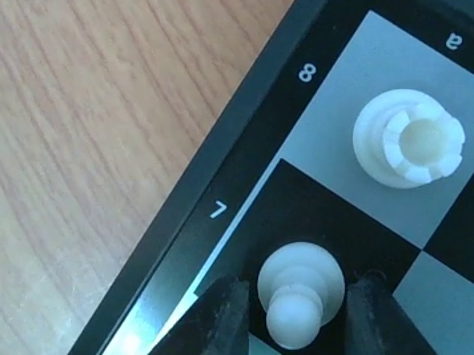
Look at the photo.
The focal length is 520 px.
### How far is the fingertip position from the white pawn at [300, 281], in inches? Reply in plain English.
Close to 0.3 inches.

